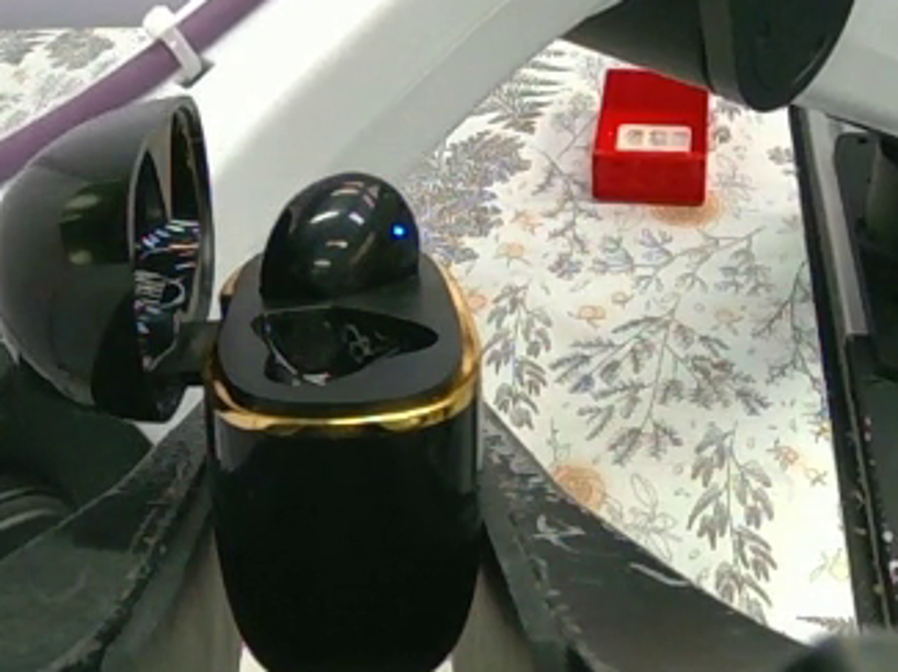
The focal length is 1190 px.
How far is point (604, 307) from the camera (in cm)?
62.9
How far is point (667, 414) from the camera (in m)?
0.564
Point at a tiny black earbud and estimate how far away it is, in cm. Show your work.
Position in the image: (342, 246)
Opposite edges: (269, 240), (417, 233)
Span in the image = sqrt((417 - 269)^2 + (240 - 233)^2) = 148 px
Actual span: about 1.3 cm
Distance from the camera = focal length * actual span / span in the image = 1190 * 1.3 / 148 = 10.5 cm
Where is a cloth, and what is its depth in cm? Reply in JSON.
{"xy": [634, 301], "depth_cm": 62.8}
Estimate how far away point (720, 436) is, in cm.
55.0
